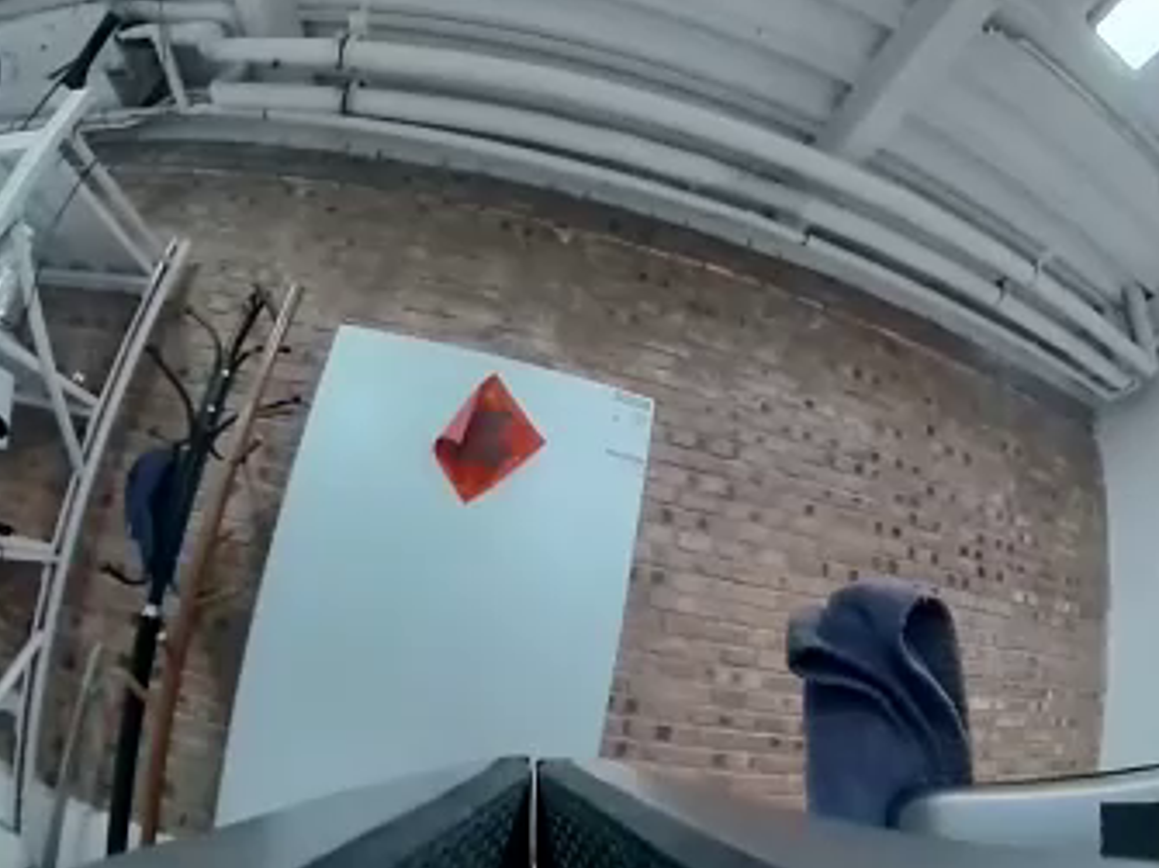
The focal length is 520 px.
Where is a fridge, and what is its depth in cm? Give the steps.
Location: (423, 596)
Edge pixels: (264, 568), (620, 639)
Apparent span = sqrt((620 - 264)^2 + (639 - 568)^2) = 363 px
Physical span: about 52.1 cm
Distance from the camera = focal length * physical span / apparent span = 520 * 52.1 / 363 = 74.6 cm
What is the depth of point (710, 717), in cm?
133.7
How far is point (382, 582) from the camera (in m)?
0.71
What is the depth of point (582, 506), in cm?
77.3
